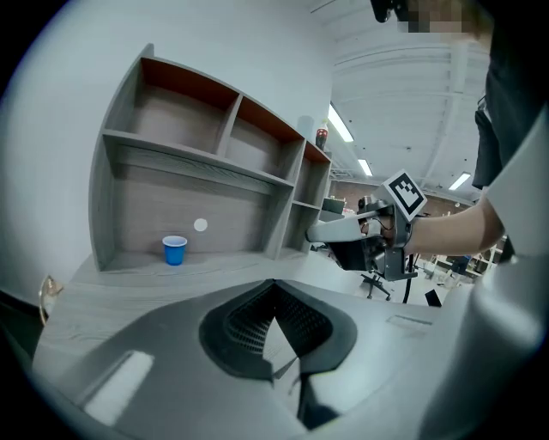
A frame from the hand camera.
Of point x=389, y=223 and point x=154, y=240, the one with the larger depth is point x=154, y=240.
Of point x=273, y=338 and point x=260, y=131, the one with the larger depth is point x=260, y=131.
The depth of point x=364, y=155 is 317 centimeters.
Point x=287, y=168 is at a depth of 56 centimeters.
From where the picture was taken, point x=250, y=223 is about 59 centimeters away.
